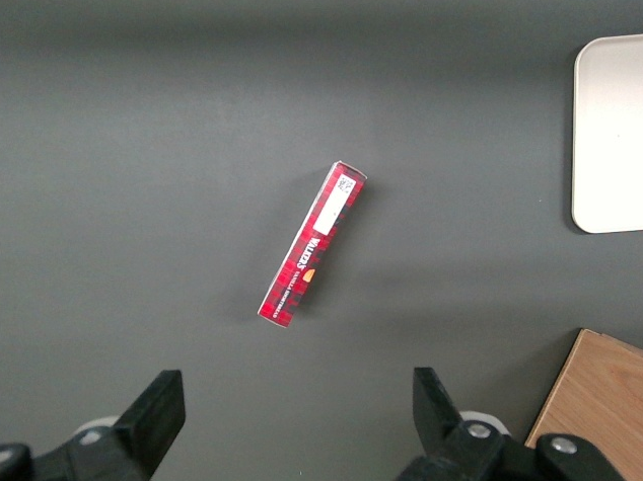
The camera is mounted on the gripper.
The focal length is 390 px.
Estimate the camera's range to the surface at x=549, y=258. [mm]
574 mm
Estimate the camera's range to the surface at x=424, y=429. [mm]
121 mm
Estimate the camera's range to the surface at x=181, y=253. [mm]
576 mm
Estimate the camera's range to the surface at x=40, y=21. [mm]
533 mm
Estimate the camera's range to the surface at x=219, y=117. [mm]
550 mm
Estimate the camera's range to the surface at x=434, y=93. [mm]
543 mm
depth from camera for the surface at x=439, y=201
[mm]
563 mm
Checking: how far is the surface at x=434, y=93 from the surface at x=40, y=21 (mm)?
541 mm
